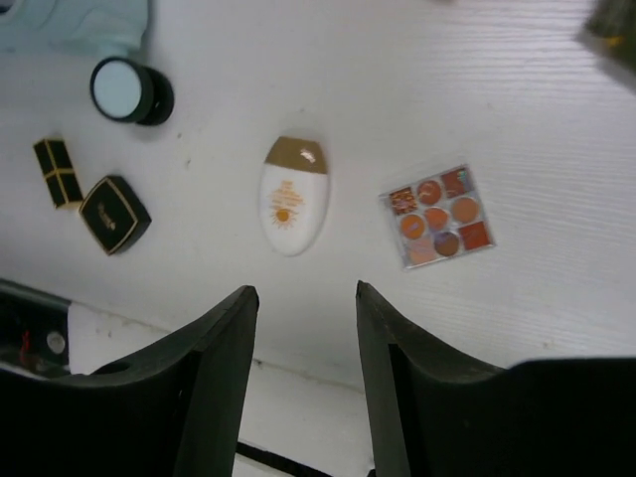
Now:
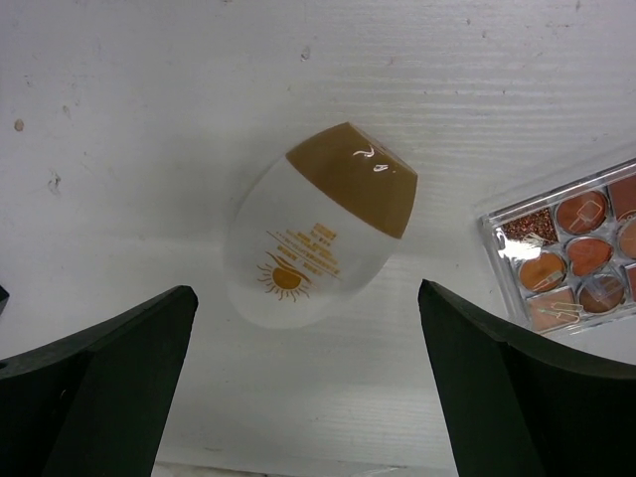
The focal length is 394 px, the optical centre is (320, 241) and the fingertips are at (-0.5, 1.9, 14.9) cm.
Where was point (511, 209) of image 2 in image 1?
[395, 189]
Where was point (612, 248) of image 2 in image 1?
[448, 215]
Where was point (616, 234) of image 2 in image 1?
[449, 206]
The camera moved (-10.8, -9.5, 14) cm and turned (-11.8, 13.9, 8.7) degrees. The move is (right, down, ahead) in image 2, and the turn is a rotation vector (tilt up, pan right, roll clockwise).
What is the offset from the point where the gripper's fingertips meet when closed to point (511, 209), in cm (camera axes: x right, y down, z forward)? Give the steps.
In image 1: (395, 189)
Lens distortion: small
Corrected for the turn = (395, 189) rotated by (11.8, -13.9, -8.7) degrees = (284, 100)
Shift in x = 284 - 511 = -227 px
Pixels from centre = 284 - 320 = -36 px
Depth = (focal length * move right - pixels from centre * move ahead) / shift = (394 * (-10.8) - (-36) * 14) / (-227) = (-4255.2 - (-504)) / (-227) = -3751.2 / (-227) = 16.5 cm
Right of the camera = (x - centre x) * depth / focal length = (511 - 320) * 16.5 / 394 = 8.0 cm
Down from the camera = (y - centre y) * depth / focal length = (209 - 241) * 16.5 / 394 = -1.3 cm
From the fingertips = (right, down, depth) - fingertips = (8.0, -1.3, 16.5) - (-0.5, 1.9, 14.9) = (8.5, -3.2, 1.6) cm
If I closed now, would that point be between the fingertips? no
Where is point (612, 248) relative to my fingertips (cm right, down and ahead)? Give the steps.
In image 1: (448, 215)
Lens distortion: small
Corrected for the turn = (448, 215) rotated by (11.8, -13.9, -8.7) degrees = (340, 122)
Shift in x = 340 - 612 = -272 px
Pixels from centre = 340 - 320 = 20 px
Depth = (focal length * move right - pixels from centre * move ahead) / shift = (394 * (-10.8) - 20 * 14) / (-272) = (-4255.2 - 280) / (-272) = -4535.2 / (-272) = 16.7 cm
Right of the camera ≈ 12.6 cm
Down from the camera ≈ 0.3 cm
From the fingertips = (right, down, depth) - fingertips = (12.6, 0.3, 16.7) - (-0.5, 1.9, 14.9) = (13.1, -1.6, 1.8) cm
If I closed now, would that point be between the fingertips? no
